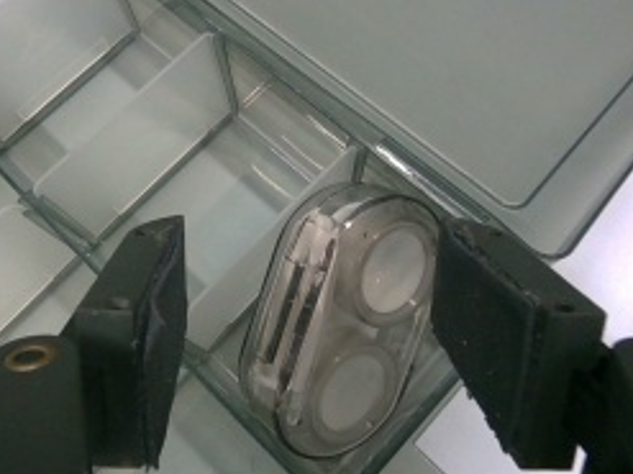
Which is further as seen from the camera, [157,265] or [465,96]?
[465,96]

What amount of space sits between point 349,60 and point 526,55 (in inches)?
2.20

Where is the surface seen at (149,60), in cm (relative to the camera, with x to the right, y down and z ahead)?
(-5.7, -6.1, 18.5)

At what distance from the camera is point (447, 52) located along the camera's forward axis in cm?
18.3

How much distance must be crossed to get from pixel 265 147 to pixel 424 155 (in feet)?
0.16

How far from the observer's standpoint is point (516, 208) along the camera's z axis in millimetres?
167

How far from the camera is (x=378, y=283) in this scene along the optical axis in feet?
0.42

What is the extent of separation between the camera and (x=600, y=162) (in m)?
0.17

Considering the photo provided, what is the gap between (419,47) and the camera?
0.18m

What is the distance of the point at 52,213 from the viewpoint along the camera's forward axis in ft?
0.43

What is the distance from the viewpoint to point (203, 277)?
16.2cm

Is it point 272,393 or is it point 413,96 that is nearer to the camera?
point 272,393

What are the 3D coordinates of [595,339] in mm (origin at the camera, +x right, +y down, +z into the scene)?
(31, 11, 65)

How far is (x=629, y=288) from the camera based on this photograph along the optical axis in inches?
6.40

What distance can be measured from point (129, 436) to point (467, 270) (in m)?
0.05

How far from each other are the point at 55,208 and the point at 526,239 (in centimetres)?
12.9

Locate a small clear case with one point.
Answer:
(347, 329)

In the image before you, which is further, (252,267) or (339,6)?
(339,6)
